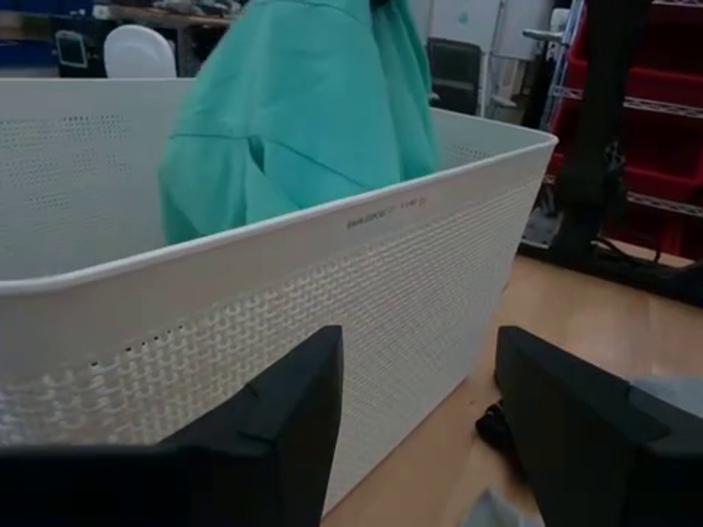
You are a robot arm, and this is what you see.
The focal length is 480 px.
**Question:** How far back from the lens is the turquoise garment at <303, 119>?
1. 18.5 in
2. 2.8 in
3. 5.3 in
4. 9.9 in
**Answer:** 4

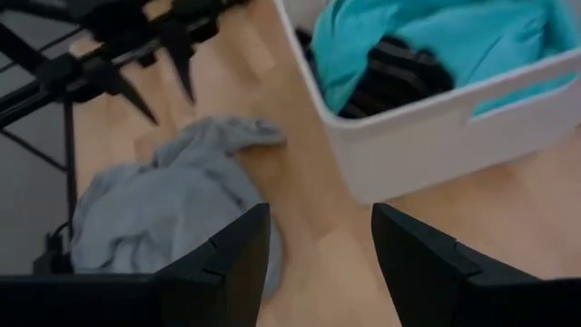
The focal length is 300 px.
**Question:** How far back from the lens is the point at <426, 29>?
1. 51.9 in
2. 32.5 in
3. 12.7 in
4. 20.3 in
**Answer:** 3

